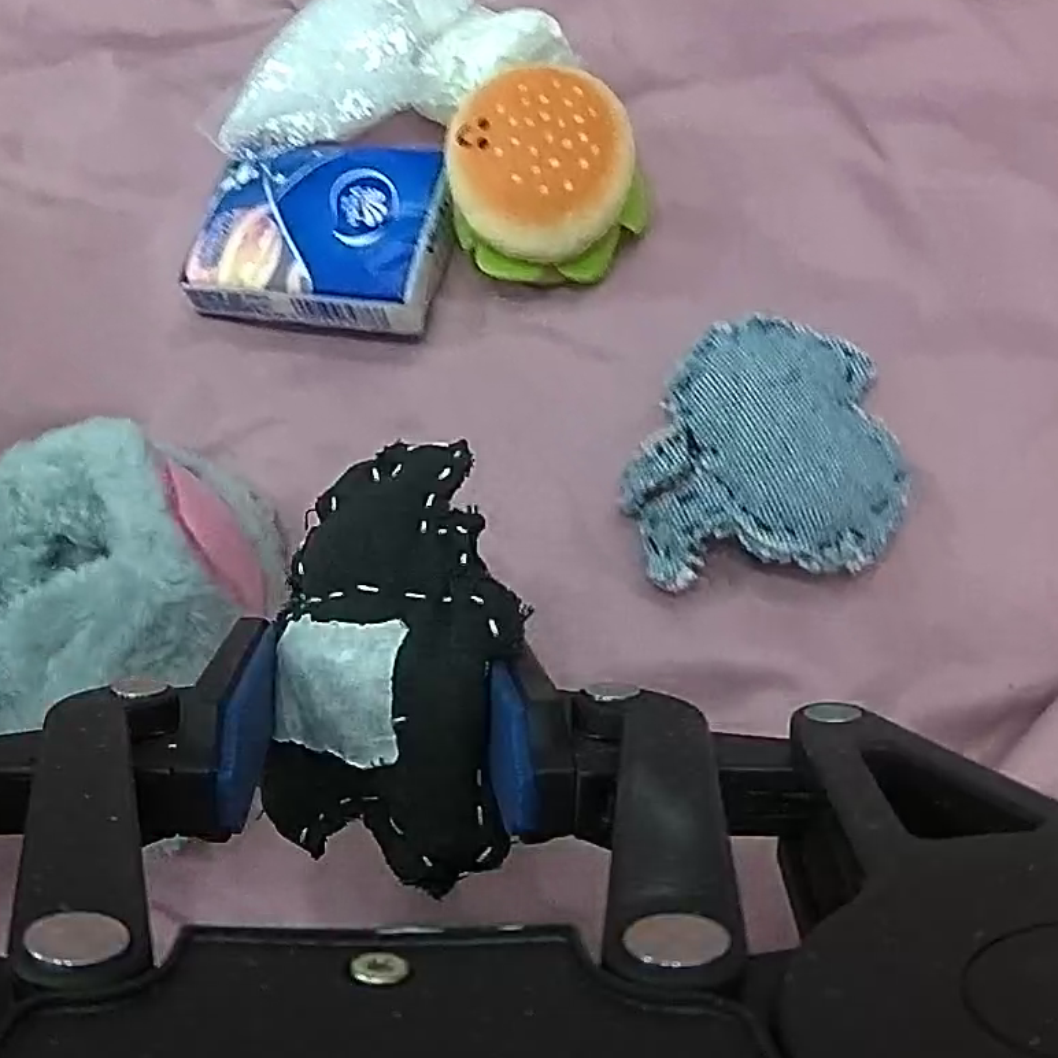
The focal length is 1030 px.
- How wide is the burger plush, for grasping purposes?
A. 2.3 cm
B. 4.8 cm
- B
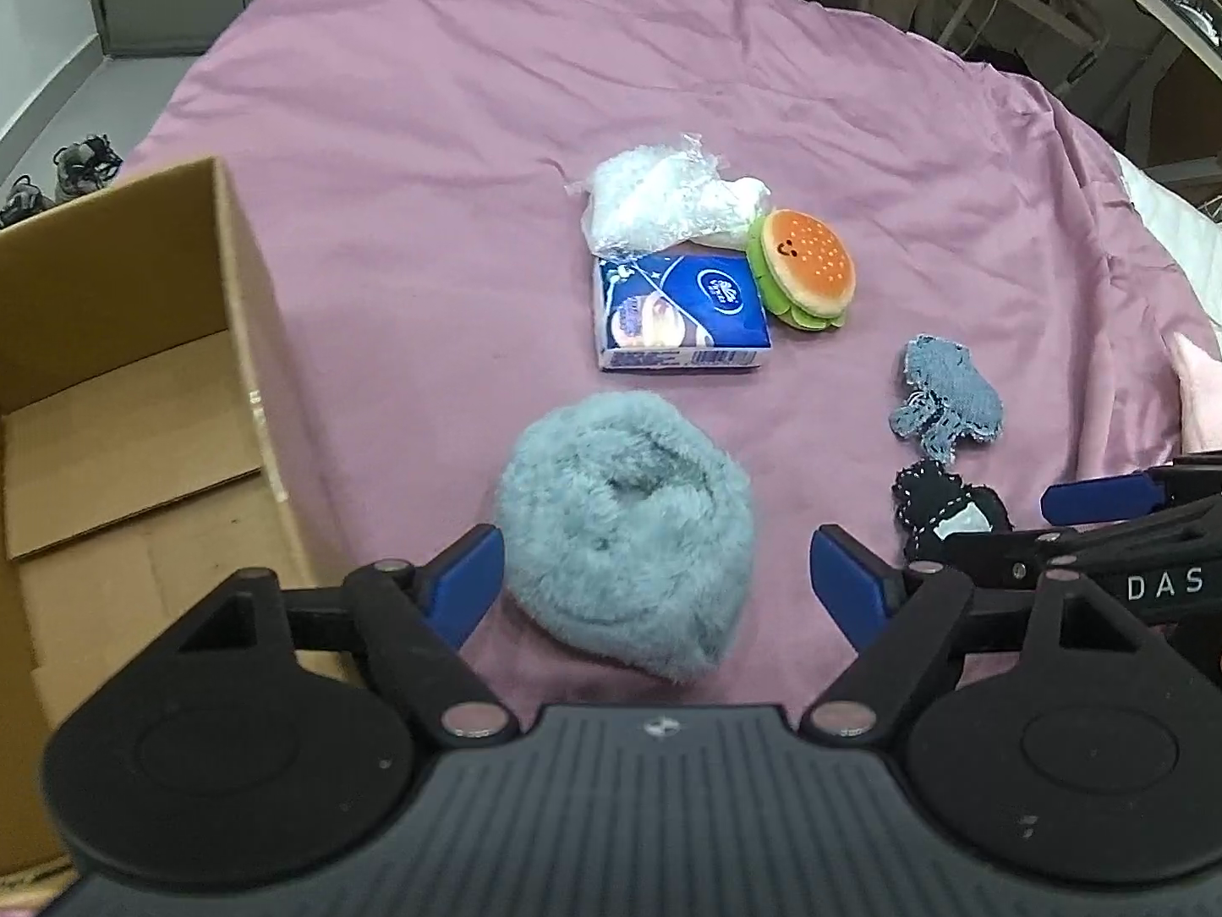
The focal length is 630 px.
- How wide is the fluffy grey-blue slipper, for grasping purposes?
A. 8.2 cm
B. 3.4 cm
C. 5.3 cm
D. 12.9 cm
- A
